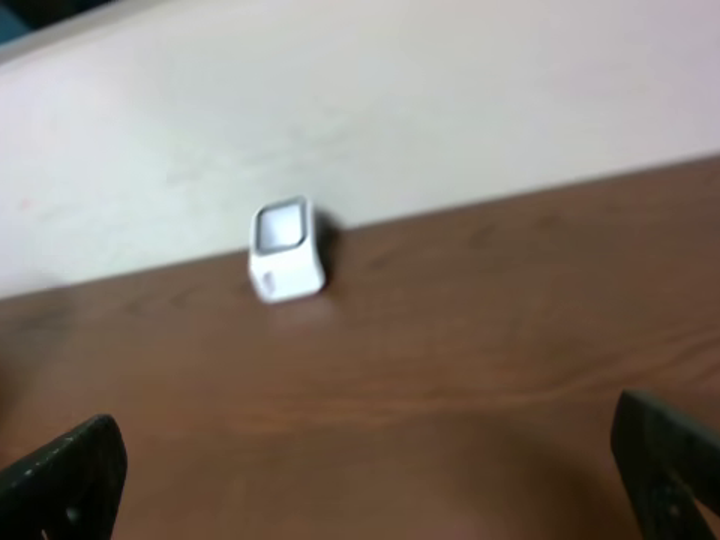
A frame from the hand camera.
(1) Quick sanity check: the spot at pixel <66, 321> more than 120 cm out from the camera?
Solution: No.
